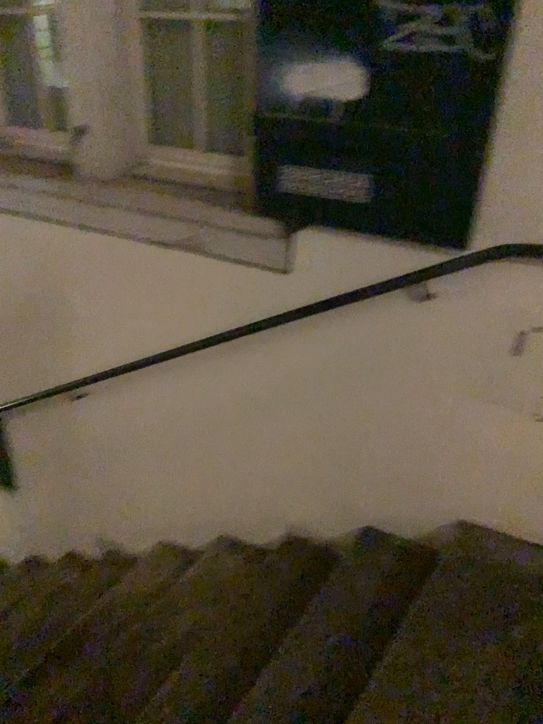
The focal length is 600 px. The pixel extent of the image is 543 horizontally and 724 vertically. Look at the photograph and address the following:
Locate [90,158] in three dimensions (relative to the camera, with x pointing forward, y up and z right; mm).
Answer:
(2029, 662, -608)

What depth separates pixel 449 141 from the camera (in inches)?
56.1

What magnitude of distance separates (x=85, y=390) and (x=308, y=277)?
3.81 feet

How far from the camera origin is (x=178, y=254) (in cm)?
199

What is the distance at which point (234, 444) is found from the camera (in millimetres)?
2201

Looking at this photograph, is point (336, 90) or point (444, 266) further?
point (444, 266)

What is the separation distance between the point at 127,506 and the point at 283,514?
791mm

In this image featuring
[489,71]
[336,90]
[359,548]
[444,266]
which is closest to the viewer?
[489,71]

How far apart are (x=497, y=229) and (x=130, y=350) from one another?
136 centimetres

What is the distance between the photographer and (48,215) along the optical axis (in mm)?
2107

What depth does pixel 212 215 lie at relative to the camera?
186 cm

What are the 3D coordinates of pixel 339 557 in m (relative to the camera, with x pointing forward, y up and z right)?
(2.03, -0.69, 0.23)

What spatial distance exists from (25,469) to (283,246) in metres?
1.85

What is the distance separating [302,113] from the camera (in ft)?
5.05

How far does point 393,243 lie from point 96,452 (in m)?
1.63

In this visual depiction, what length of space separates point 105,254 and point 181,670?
1.39 metres

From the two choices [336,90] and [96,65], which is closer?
[336,90]

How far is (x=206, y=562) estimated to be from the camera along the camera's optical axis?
2365 millimetres

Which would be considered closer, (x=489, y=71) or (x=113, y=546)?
(x=489, y=71)

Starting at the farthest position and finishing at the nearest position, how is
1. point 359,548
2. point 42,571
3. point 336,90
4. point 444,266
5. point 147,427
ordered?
point 42,571, point 147,427, point 359,548, point 444,266, point 336,90

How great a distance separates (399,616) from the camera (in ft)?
5.71

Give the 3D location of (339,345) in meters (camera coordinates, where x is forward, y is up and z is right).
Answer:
(1.83, 0.03, 0.21)

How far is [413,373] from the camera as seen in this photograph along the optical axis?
5.74ft
